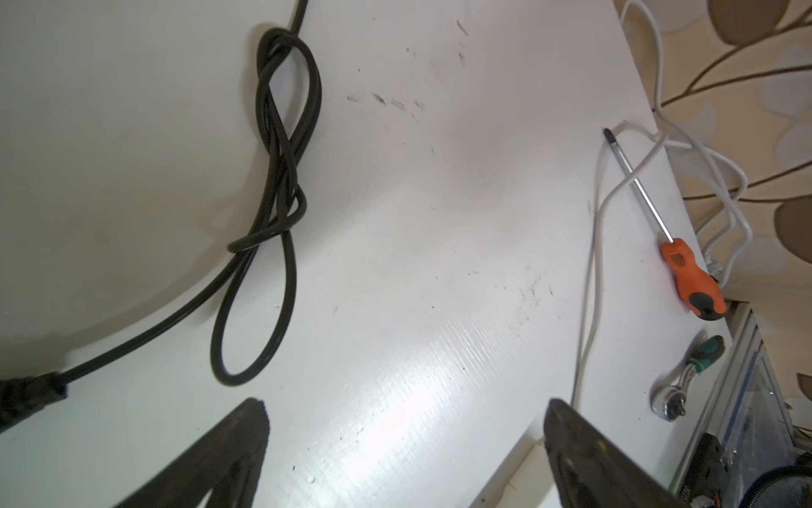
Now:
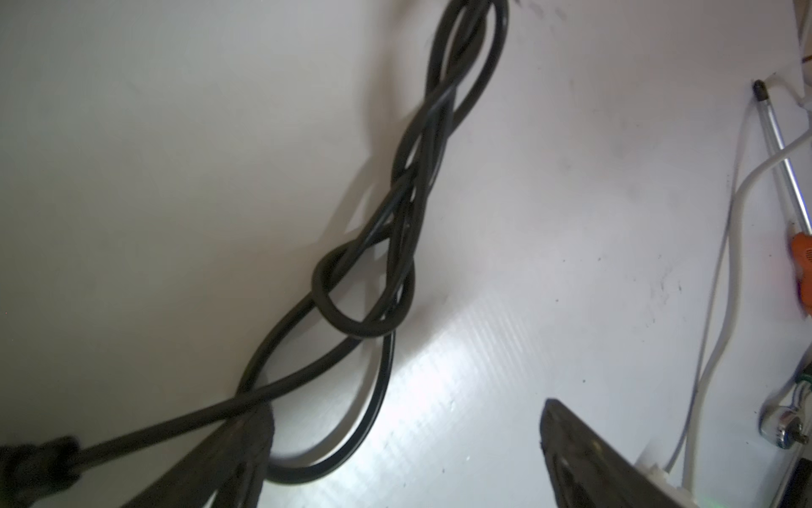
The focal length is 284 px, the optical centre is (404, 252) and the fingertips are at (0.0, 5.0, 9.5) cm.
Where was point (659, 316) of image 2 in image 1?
[533, 315]
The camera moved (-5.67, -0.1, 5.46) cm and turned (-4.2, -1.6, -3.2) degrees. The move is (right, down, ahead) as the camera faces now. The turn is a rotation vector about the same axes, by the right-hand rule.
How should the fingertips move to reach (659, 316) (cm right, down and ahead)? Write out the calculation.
In image 1: (533, 315)
Lens distortion: small
With the camera's turn undone = (533, 315) rotated by (4.2, 1.6, 3.2) degrees = (538, 301)
Parallax in x = 538 - 659 = -121 px
Pixels from centre = 538 - 404 = 134 px
Depth = (focal length * move right - pixels from centre * move ahead) / parallax = (284 * (-5.67) - 134 * 5.46) / (-121) = (-1610.28 - 731.64) / (-121) = -2341.92 / (-121) = 19.4 cm
Right of the camera: about 17.5 cm
Down from the camera: about 4.1 cm
From the fingertips = (right, down, depth) - fingertips = (17.5, 4.1, 19.4) - (0.0, 5.0, 9.5) = (17.5, -0.9, 9.9) cm
Would closing now pinch that exact spot? no
